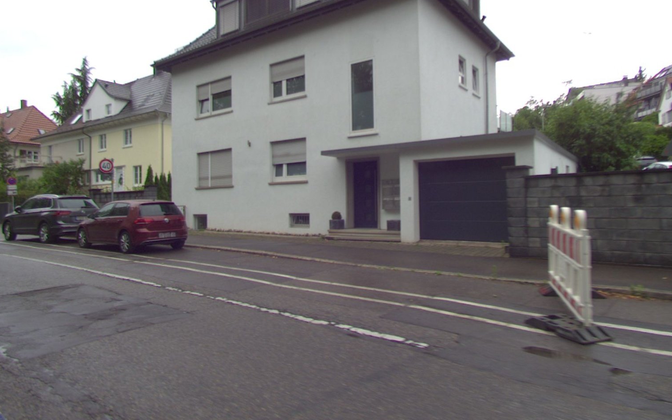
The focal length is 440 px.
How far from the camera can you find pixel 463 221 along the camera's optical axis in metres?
11.8

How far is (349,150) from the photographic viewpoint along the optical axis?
43.4 feet

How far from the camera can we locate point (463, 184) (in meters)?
11.8

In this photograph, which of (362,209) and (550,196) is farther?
(362,209)

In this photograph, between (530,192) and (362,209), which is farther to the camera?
(362,209)

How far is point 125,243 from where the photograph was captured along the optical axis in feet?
39.3

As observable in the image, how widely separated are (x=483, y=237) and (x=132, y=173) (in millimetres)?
28800

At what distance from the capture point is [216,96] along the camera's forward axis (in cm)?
2212

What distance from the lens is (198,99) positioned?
19.3 meters

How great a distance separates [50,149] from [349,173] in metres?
38.1

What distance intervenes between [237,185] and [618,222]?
13169 millimetres

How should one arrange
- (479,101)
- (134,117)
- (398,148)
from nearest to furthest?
(398,148), (479,101), (134,117)

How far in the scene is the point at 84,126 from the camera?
3664cm

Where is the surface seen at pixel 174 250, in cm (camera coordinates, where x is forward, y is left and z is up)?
(1290, 470, -113)

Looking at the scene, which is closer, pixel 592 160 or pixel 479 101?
pixel 592 160

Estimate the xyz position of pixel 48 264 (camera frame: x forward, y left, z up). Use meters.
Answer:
(10.15, 6.61, -1.22)

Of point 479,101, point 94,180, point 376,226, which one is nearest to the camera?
point 376,226

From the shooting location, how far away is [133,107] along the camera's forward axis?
35042 millimetres

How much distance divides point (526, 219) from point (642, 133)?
30.5ft

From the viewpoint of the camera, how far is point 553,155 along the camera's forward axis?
39.7 ft

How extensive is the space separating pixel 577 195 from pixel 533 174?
0.90m

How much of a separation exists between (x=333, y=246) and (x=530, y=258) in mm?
5083

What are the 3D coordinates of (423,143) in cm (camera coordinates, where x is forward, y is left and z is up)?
(1179, -234, 174)
